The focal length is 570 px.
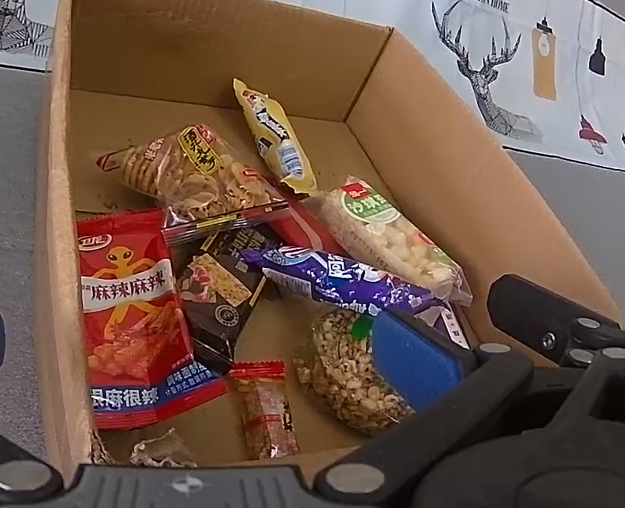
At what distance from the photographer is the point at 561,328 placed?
6.56 inches

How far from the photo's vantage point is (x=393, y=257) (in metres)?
0.359

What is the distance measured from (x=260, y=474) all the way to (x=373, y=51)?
451mm

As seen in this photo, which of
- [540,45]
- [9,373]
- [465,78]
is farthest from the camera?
[540,45]

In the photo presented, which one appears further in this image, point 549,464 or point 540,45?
point 540,45

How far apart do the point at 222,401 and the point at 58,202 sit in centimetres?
13.7

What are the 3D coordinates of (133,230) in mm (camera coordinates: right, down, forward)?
(-98, -12, 301)

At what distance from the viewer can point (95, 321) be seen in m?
0.259

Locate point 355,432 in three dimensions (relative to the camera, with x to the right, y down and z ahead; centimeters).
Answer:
(2.6, 9.6, 29.6)

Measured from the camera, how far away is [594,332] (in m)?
0.143

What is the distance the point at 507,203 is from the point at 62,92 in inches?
11.13

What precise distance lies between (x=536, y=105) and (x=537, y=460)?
84.9 centimetres

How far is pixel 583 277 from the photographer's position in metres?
0.309

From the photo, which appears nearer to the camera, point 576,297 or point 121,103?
point 576,297

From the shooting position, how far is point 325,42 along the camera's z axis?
1.450 feet

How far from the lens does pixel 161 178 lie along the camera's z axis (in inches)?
12.54

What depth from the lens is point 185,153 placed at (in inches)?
13.02

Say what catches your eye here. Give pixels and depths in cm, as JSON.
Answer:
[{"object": "red foil packet", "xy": [130, 320], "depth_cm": 26.4}]
